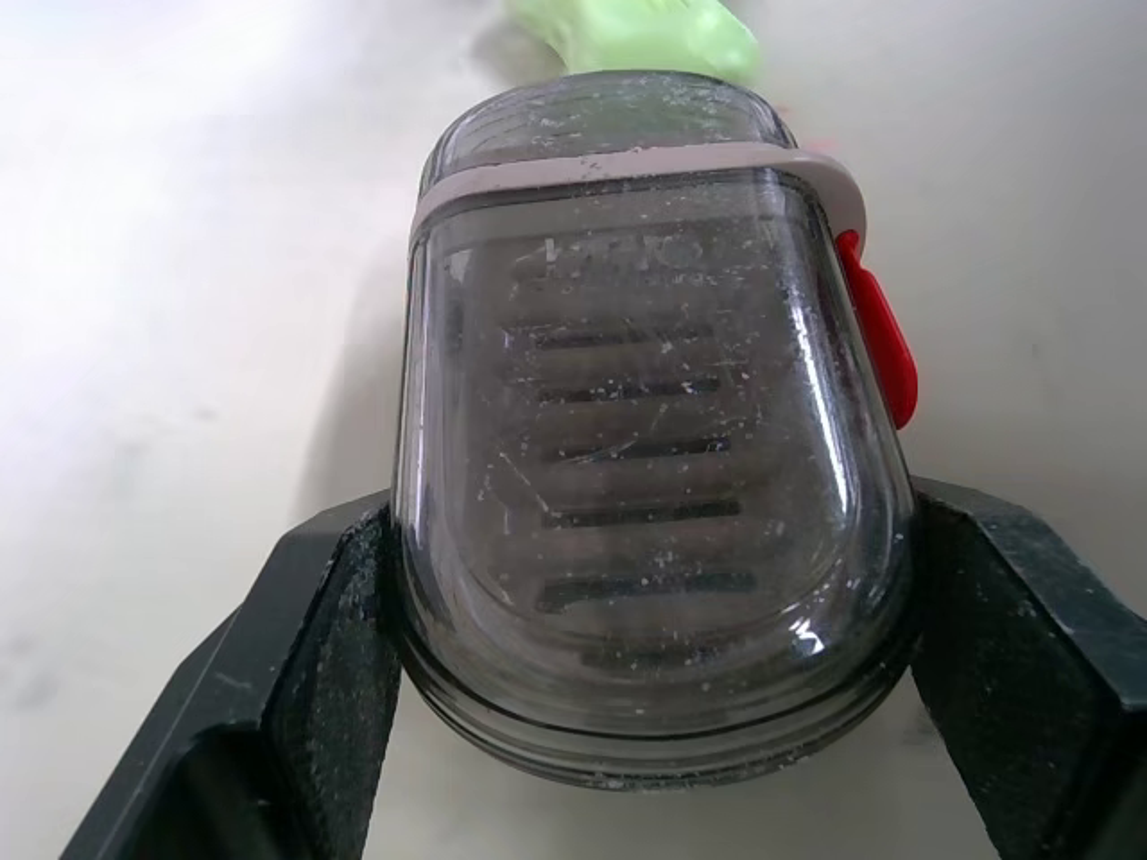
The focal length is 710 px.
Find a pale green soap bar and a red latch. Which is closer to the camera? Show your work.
Pale green soap bar: pixel (638, 34), depth ~ 17.3 cm
Red latch: pixel (886, 341), depth ~ 10.4 cm
Depths: 10.4 < 17.3
Answer: red latch
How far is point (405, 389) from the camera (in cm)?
9.8
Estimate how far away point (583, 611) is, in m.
0.075
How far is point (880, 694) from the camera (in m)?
0.078
